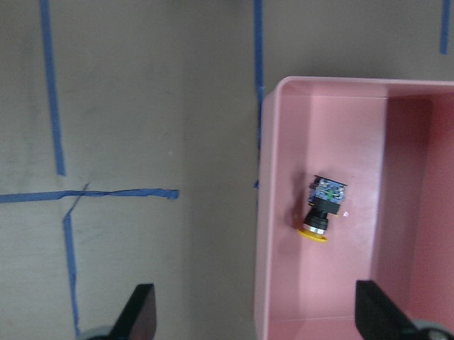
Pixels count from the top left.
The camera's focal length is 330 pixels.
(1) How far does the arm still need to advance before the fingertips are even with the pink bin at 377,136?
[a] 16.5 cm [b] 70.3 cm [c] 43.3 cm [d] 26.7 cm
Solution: d
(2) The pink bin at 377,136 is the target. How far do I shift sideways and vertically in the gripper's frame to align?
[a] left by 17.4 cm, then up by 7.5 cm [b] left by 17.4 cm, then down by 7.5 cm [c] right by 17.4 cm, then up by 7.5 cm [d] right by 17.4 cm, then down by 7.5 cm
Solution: c
